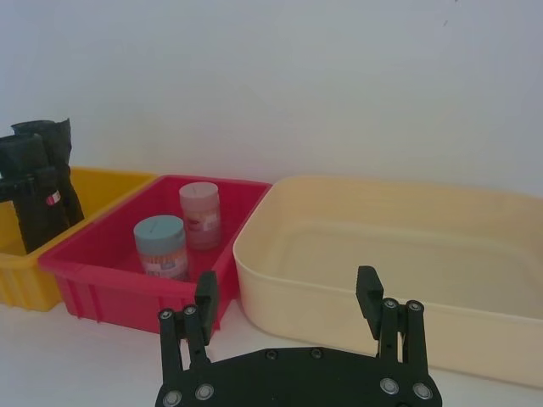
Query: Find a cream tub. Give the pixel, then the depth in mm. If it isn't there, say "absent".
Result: <288, 289>, 269 mm
